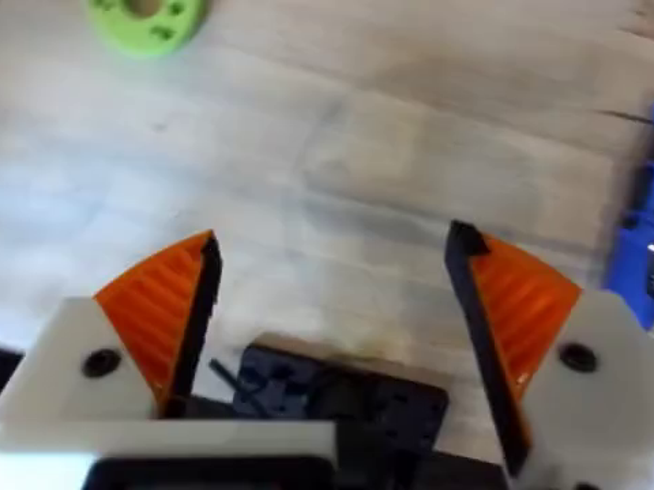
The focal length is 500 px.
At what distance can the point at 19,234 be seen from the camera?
1.525 ft

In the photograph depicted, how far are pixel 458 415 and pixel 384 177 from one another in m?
0.246

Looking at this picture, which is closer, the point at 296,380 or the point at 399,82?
the point at 399,82

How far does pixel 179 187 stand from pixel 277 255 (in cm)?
10.8

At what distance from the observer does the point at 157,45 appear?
0.405 metres

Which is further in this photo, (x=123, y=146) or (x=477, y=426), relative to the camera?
(x=477, y=426)

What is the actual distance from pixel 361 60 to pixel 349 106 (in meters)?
0.039

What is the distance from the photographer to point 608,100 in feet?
1.380

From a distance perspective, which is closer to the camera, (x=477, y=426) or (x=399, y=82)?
(x=399, y=82)

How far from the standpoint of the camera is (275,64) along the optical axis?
1.393 feet

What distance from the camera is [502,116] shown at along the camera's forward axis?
42.7 centimetres

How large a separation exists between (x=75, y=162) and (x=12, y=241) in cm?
10.0

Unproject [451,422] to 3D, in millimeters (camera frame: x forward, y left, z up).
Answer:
(493, -122, -175)

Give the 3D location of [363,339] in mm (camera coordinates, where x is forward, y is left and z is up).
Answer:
(477, -34, -90)

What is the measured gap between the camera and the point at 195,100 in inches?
17.07

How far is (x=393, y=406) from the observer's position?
473 millimetres

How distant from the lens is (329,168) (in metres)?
0.442

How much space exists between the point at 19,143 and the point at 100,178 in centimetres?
7.8

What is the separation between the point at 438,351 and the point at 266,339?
164 mm

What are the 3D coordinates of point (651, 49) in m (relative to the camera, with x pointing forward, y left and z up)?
(0.410, -0.269, 0.162)

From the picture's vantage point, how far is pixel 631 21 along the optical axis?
40.6 centimetres
